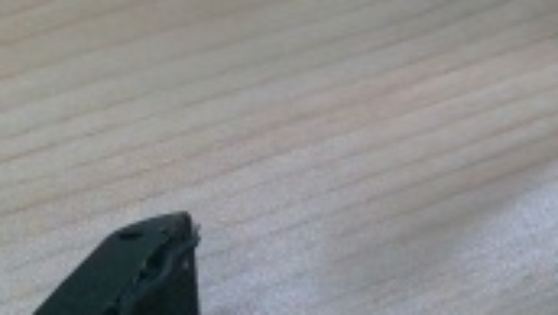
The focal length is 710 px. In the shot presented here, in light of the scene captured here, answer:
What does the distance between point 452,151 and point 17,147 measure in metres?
0.08

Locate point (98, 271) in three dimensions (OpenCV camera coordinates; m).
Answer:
(-0.019, 0.012, 0.077)

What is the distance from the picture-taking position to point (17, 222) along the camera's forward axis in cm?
12.2

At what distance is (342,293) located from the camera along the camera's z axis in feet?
0.35

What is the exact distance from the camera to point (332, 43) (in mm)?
138

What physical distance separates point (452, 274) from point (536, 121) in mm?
35

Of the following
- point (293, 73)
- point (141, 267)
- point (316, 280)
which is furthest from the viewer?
point (293, 73)

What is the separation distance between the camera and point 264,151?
125mm

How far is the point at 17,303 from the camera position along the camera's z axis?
0.11 metres

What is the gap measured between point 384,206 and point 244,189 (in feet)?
0.08

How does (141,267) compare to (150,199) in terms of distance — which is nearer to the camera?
(141,267)

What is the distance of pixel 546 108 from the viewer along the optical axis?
125 millimetres

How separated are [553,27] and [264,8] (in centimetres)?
5.7

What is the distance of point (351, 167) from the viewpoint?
0.12 m

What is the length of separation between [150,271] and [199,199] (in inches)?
1.68

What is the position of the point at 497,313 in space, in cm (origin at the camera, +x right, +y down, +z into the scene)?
(3.4, 2.4, 10.4)

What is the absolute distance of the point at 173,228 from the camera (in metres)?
0.09

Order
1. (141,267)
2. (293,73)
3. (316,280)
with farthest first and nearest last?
(293,73) → (316,280) → (141,267)

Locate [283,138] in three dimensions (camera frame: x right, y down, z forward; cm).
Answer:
(0.1, -0.3, 12.6)

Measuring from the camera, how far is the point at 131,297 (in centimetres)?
7.3

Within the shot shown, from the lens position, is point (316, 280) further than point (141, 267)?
Yes

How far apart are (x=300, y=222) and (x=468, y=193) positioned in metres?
0.03

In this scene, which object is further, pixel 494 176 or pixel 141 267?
pixel 494 176
